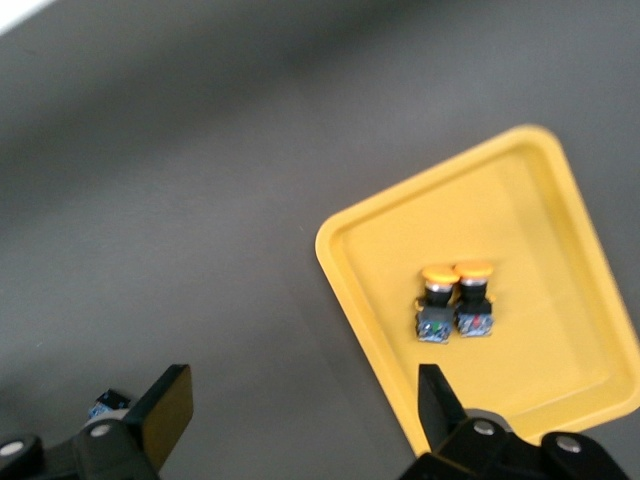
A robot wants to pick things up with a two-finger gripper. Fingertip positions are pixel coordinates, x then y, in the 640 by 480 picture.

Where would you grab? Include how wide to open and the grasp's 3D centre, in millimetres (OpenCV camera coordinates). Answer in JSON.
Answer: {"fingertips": [[408, 289], [491, 291]], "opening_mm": 90, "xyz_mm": [140, 54, 427]}

